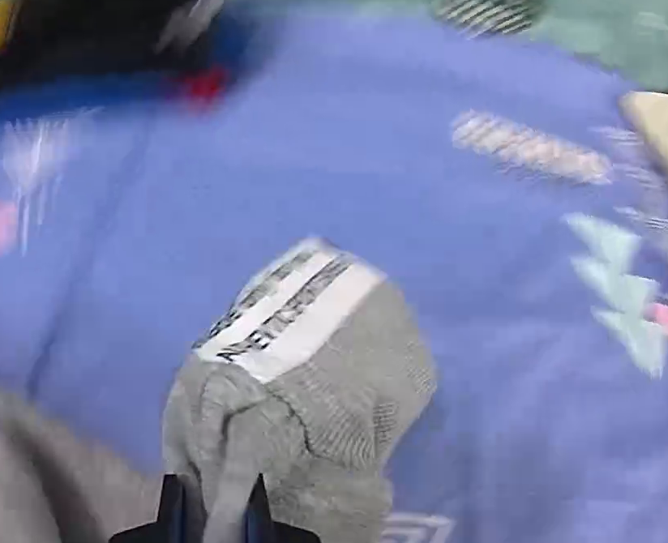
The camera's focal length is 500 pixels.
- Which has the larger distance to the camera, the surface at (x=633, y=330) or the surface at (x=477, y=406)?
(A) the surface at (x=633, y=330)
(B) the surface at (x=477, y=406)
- (A)
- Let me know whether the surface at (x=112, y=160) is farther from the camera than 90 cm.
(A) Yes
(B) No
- (B)
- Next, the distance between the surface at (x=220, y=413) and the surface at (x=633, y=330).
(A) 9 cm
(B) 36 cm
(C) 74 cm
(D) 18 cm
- (B)
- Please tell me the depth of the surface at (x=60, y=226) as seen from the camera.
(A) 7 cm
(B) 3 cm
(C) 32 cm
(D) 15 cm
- (C)
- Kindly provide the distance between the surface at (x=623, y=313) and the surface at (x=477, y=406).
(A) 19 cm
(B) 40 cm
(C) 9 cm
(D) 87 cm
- (A)
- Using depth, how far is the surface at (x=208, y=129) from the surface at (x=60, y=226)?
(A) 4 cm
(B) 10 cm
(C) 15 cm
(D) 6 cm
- (C)
